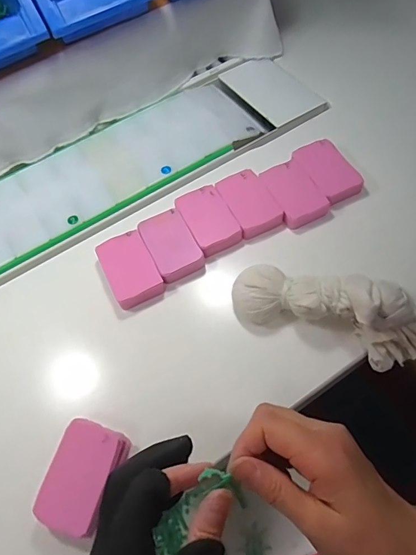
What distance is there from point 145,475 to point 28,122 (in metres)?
0.39

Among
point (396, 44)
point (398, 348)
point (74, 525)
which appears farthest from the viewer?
point (396, 44)

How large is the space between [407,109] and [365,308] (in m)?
0.48

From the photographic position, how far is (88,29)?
0.42 m

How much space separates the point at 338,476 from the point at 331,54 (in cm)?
72.3

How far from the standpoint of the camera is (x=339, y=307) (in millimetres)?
339

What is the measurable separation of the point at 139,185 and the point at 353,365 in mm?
285

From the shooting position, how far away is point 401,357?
1.135 feet

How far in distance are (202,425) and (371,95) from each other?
646mm

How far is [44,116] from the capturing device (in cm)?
46.7

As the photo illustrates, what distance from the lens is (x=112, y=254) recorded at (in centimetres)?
40.8

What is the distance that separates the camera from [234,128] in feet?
1.63

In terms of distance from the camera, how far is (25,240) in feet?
1.42

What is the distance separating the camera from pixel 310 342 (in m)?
0.37

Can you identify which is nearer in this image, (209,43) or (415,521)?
(415,521)

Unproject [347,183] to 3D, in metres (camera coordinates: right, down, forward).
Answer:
(0.141, -0.095, 0.425)

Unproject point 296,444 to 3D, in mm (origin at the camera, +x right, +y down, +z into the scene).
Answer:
(51, 96, 244)

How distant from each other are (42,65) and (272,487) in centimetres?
44.2

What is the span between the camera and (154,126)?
49.6 centimetres

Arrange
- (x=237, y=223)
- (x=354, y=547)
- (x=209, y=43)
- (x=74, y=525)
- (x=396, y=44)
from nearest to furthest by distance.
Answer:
(x=354, y=547), (x=74, y=525), (x=237, y=223), (x=209, y=43), (x=396, y=44)

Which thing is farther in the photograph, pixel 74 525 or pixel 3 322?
pixel 3 322

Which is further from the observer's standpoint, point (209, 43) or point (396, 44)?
point (396, 44)

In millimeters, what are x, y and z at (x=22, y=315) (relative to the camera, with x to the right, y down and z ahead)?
(-295, 61, 673)
